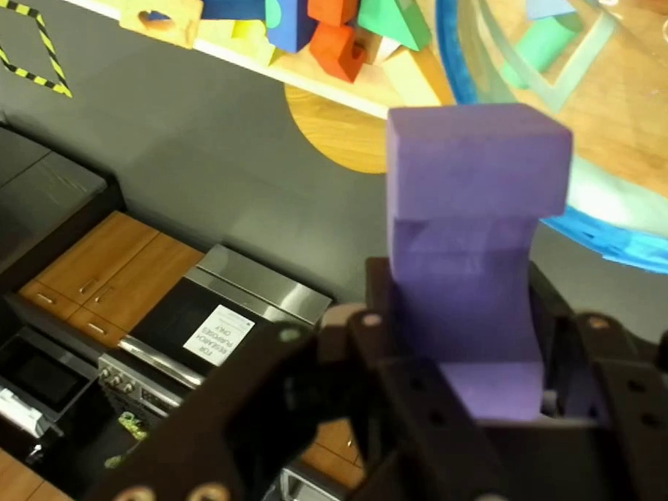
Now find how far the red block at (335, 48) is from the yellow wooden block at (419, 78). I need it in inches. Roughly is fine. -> ~4 inches
